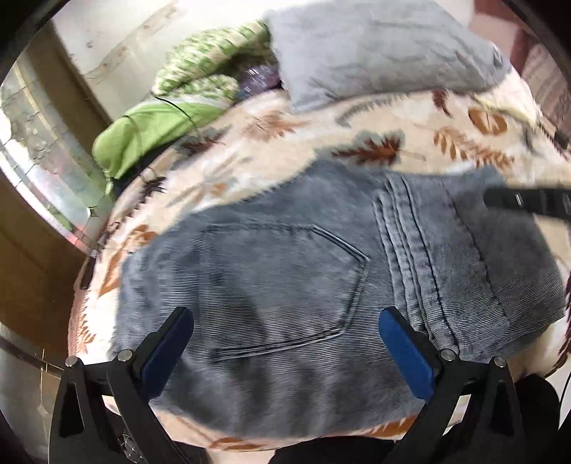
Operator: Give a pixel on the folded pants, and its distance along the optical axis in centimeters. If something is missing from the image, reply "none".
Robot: <286, 271>, 17 cm
